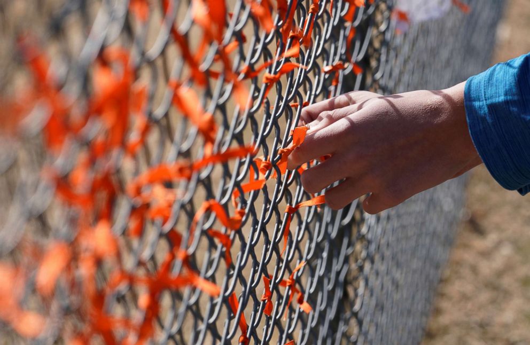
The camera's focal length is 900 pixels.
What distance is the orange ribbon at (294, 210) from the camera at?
Approximately 62.9 cm.
